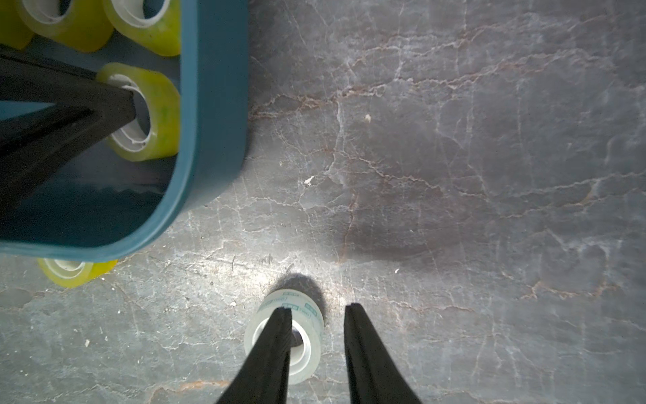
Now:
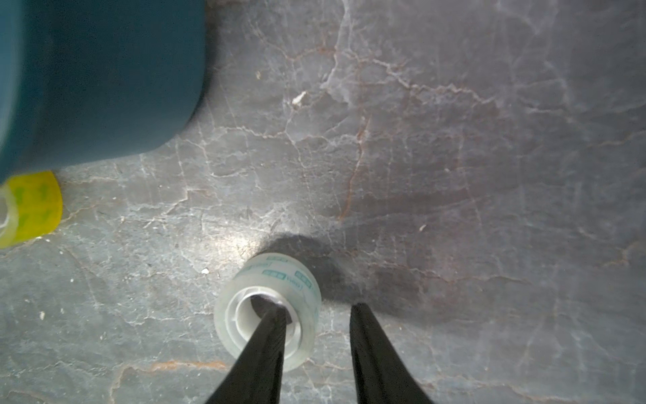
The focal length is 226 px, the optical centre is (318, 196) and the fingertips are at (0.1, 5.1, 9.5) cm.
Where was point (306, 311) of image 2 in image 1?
[314, 334]
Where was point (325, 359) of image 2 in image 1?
[326, 374]
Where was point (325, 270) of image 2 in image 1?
[327, 302]
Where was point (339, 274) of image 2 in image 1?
[337, 305]
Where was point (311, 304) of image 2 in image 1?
[317, 329]
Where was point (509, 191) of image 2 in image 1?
[453, 246]
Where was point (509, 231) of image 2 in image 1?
[456, 273]
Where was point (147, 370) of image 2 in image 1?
[176, 389]
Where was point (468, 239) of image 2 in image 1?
[429, 279]
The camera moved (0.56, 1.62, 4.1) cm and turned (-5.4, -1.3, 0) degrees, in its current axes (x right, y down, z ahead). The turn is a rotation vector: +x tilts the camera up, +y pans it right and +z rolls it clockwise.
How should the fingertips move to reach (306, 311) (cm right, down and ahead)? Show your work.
Match in image 1: (314, 334)
Lens distortion: small
Corrected for the turn = (314, 334) rotated by (5.4, 1.3, 0) degrees = (319, 306)
Parallax in x = 319 - 306 = 13 px
Pixels from centre = 319 - 318 = 1 px
Depth = (focal length · move right - pixels from centre · move ahead) / parallax = (226 · 0.56 - 1 · 4.1) / 13 = (126.56 - 4.1) / 13 = 122.46 / 13 = 9.4 cm
Right of the camera ≈ -0.5 cm
Down from the camera ≈ 4.5 cm
Offset = (right, down, depth) - fingertips = (-0.5, 4.5, 9.4) - (0.1, 5.1, 9.5) = (-0.6, -0.6, -0.1) cm
If I closed now, would that point be between the fingertips? yes
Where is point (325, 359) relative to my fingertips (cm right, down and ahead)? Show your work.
Match in image 1: (326, 374)
Lens distortion: small, but non-square pixels can throw off triangulation
Depth ≈ 11.8 cm
Right of the camera ≈ 0.4 cm
Down from the camera ≈ 8.0 cm
Offset = (right, down, depth) - fingertips = (0.4, 8.0, 11.8) - (0.1, 5.1, 9.5) = (0.3, 2.9, 2.3) cm
If I closed now, would that point be between the fingertips? no
